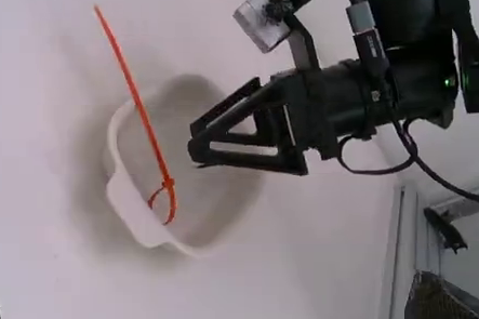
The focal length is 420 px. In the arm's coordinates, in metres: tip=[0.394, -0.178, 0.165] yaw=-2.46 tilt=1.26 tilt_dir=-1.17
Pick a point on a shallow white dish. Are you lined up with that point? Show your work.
Shallow white dish: pixel (215, 194)
Where the gripper would land if lowered vertically: below the picture
Error right in the picture ≈ 0.189 m
Error up in the picture ≈ 0.206 m
Picture right, in the arm's axes = (cos(yaw), sin(yaw)) = (cos(-2.46), sin(-2.46)) = (-0.777, -0.630)
Picture up, in the arm's axes = (-sin(yaw), cos(yaw)) = (0.630, -0.777)
Move = error right × picture right + error up × picture up = 0.189 × (-0.777, -0.630) + 0.206 × (0.630, -0.777) = (-0.017, -0.279) m
Target = tip + move = (0.394, -0.178) + (-0.017, -0.279) = (0.377, -0.457) m
Length of the move = √((-0.017)² + (-0.279)²) = 0.280 m
Lined up (within 0.02 m)? 0.280 ≥ 0.02, so no
